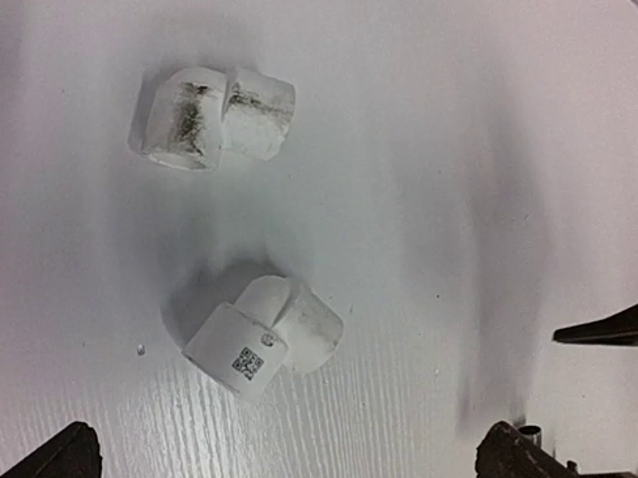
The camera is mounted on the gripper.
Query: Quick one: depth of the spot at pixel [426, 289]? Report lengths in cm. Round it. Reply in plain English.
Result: The depth is 26 cm.
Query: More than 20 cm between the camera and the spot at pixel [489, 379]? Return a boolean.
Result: True
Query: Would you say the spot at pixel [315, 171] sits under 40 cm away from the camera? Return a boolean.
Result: True
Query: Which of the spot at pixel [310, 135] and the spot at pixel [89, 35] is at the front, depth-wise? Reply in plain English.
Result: The spot at pixel [89, 35] sits closer.
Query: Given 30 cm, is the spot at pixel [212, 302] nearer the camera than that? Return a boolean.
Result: True
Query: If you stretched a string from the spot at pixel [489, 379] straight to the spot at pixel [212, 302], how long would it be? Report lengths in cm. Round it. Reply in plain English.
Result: About 20 cm, straight-line.
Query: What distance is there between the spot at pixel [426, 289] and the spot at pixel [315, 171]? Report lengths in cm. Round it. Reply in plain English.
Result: It comes to 10 cm.
